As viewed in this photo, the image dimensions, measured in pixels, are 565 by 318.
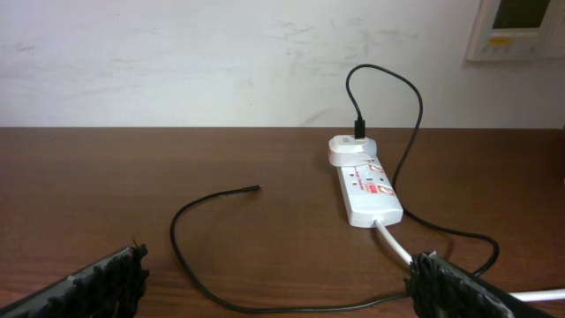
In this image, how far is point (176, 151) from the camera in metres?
0.532

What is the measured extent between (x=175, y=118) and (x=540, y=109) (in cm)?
75.4

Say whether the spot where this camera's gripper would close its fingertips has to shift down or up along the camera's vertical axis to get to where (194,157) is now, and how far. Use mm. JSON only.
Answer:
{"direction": "up", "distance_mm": 36}

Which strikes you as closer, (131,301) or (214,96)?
(131,301)

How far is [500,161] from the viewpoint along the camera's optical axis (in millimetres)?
477

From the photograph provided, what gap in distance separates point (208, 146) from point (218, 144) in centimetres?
1.9

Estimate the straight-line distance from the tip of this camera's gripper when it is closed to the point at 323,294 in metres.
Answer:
0.204

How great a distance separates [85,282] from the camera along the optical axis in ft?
0.225

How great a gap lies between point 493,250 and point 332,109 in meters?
0.373

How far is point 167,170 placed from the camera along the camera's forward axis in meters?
0.473

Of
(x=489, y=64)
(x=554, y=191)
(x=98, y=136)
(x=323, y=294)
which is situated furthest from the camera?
(x=98, y=136)

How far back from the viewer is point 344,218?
0.363 meters

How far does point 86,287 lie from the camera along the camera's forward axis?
68mm

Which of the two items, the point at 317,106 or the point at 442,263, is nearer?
the point at 442,263

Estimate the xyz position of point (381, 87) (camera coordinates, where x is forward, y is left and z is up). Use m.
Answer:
(0.568, -0.202, 0.140)

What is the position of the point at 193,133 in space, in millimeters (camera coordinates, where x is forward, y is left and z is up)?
(603, 181, 52)

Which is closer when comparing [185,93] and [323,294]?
[323,294]

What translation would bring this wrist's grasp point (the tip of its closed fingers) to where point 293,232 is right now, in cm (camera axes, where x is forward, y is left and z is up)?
(24.8, -1.6, -5.4)

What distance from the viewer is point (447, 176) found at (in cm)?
44.1

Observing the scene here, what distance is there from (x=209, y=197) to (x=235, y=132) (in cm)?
22.0

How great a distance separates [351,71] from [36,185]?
57.3cm

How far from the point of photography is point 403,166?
0.470 m

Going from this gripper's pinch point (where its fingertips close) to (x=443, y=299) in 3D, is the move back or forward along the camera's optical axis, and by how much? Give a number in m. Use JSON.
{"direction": "back", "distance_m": 0.017}

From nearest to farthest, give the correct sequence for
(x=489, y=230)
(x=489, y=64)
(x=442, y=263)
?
(x=442, y=263)
(x=489, y=230)
(x=489, y=64)

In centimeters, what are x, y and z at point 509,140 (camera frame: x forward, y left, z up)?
(54.5, -44.1, 3.6)

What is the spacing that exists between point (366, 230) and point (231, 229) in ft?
0.537

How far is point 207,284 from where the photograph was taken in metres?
0.283
